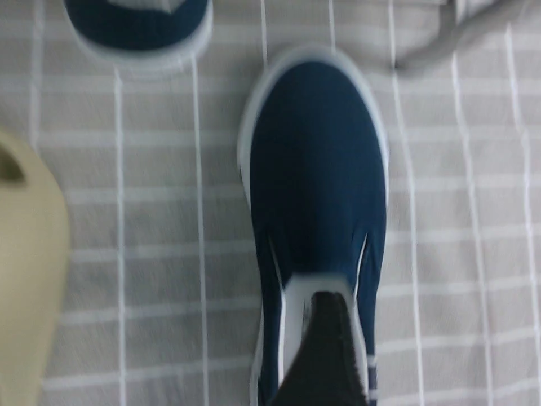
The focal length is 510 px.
depth to the spot at pixel [117, 327]:
32 cm
nearest to cam (the spot at pixel [23, 160]|the spot at pixel [470, 162]):
the spot at pixel [23, 160]
viewer distance to the spot at pixel [508, 36]:
40 cm
range to the spot at pixel [16, 84]:
33 cm
distance between the spot at pixel [16, 84] and the spot at pixel [470, 162]:
32 cm
distance from camera to the spot at pixel [83, 295]:
31 cm
estimated 3D distance, the spot at pixel [213, 255] to the spot at pixel [117, 327]:
7 cm
depth of the spot at pixel [213, 255]:
34 cm
